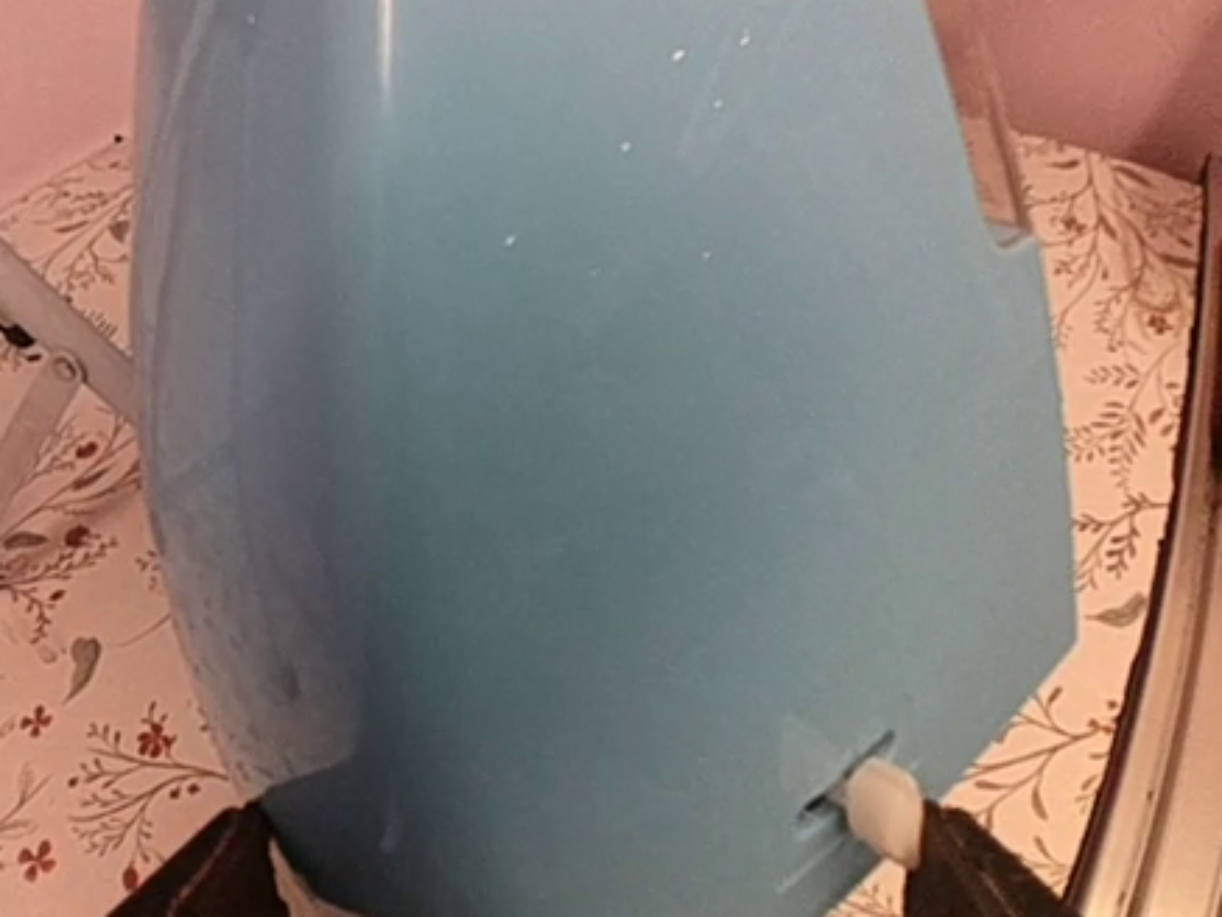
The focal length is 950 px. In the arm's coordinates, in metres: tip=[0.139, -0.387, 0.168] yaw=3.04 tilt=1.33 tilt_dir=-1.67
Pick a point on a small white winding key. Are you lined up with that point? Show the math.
Small white winding key: at (885, 800)
Where the gripper would land if lowered vertically: (592, 863)
Offset right in the image ≈ 0.031 m
Offset up in the image ≈ 0.002 m
Image right, in the arm's axes = (cos(yaw), sin(yaw)) = (cos(3.04), sin(3.04)) = (-0.995, 0.101)
Image up, in the arm's axes = (-sin(yaw), cos(yaw)) = (-0.101, -0.995)
Move = offset right × image right + offset up × image up = 0.031 × (-0.995, 0.101) + 0.002 × (-0.101, -0.995) = (-0.031, 0.001) m
New position = tip + move = (0.139, -0.387) + (-0.031, 0.001) = (0.108, -0.386) m
Length of the move = √((-0.031)² + 0.001²) = 0.031 m
Lined up (within 0.02 m)? 0.031 ≥ 0.02, so no
